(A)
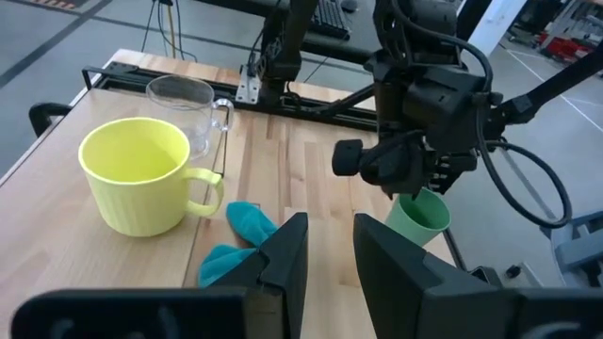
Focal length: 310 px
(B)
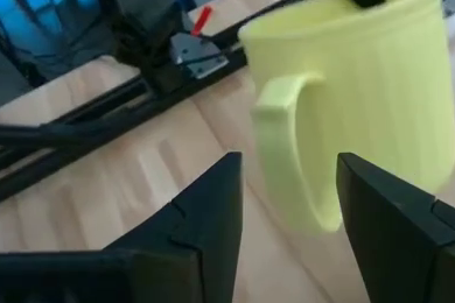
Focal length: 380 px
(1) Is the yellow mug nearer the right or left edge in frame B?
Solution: right
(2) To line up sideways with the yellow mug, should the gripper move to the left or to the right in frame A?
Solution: left
